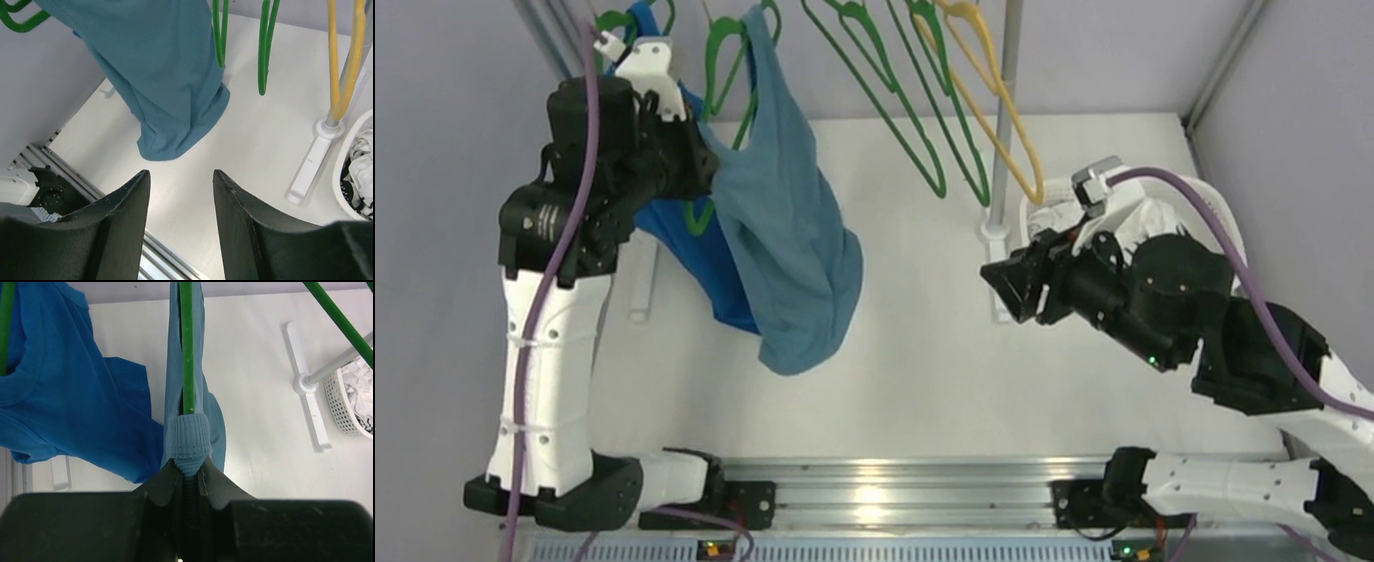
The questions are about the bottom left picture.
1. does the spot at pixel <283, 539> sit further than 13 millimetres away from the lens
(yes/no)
Yes.
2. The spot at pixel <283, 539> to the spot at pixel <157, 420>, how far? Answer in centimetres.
53.7 centimetres.
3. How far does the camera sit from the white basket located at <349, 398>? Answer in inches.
21.8 inches.
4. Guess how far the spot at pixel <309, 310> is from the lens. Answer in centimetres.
68.3 centimetres.
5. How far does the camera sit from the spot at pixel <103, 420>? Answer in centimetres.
37.5 centimetres.
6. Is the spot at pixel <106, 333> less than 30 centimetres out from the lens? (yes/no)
No.
